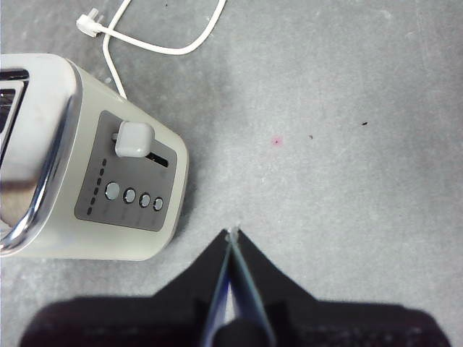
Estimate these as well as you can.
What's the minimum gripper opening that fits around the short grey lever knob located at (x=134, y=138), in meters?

~0.03 m

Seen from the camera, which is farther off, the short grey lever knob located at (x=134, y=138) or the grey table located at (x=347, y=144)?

the grey table

